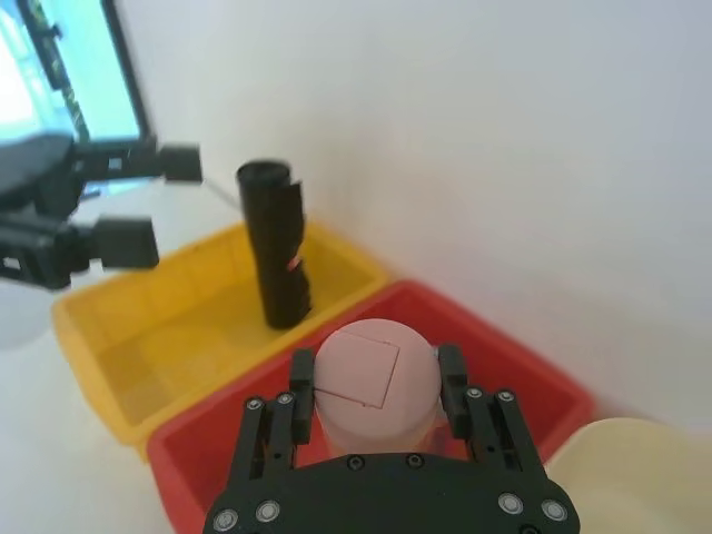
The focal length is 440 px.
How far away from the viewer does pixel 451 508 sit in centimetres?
9.9

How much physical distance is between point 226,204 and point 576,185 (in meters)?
0.499

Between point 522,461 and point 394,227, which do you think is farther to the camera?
point 394,227

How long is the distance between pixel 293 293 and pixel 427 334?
131 millimetres

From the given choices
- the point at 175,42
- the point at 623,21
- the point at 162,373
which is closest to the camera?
the point at 623,21

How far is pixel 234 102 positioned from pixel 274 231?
0.253 meters

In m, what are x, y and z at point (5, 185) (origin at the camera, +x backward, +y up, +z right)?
(-0.163, 0.030, -0.132)

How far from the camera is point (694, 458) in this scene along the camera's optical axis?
26.2 cm

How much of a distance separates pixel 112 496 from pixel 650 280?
0.387m

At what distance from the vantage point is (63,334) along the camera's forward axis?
346 millimetres

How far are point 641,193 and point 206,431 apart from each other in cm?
30.4

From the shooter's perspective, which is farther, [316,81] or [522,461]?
[316,81]

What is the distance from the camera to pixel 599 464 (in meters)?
0.296

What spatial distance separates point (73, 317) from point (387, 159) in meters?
0.303

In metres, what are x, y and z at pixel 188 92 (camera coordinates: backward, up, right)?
(-0.622, 0.247, -0.239)

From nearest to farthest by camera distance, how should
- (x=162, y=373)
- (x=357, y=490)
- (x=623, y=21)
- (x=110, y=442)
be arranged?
1. (x=357, y=490)
2. (x=623, y=21)
3. (x=110, y=442)
4. (x=162, y=373)

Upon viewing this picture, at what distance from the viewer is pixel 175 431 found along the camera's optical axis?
279 millimetres

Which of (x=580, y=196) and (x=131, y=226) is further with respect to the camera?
(x=580, y=196)

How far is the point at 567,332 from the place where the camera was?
1.008 ft

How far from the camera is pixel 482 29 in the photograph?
265 millimetres

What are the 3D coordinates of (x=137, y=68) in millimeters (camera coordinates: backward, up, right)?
(-736, 335, -370)

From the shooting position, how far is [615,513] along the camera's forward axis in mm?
298

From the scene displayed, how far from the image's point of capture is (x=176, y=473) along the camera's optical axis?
0.257 meters
